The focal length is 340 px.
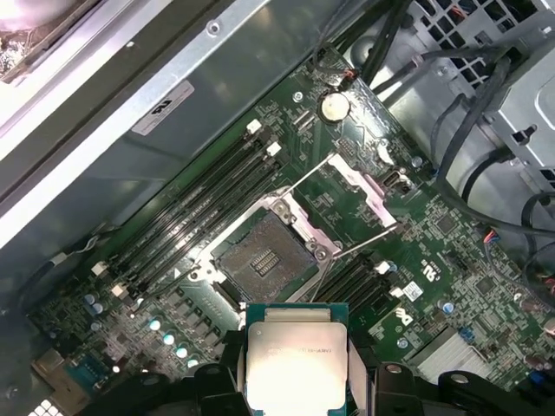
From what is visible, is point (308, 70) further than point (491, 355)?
No

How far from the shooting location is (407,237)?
263 mm

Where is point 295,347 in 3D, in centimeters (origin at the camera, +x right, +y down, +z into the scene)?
(0.7, 5.6, 14.1)

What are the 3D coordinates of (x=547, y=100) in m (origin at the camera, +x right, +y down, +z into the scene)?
(0.141, -0.058, 0.177)

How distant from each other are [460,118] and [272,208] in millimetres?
167

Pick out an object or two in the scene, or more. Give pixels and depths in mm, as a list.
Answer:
- cpu [297, 362]: 141 mm
- socket [264, 256]: 258 mm

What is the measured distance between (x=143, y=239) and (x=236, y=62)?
0.513 ft

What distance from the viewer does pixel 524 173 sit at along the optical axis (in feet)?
0.910

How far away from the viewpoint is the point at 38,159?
4.07 inches

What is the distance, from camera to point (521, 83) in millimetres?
176

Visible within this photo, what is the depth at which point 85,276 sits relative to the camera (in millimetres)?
259

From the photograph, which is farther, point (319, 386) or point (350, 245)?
point (350, 245)

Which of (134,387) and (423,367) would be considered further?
(423,367)

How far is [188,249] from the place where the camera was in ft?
0.845

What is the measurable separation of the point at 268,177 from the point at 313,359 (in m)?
0.141

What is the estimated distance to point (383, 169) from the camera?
0.259m

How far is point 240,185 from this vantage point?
25.4cm

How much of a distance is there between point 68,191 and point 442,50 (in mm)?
264
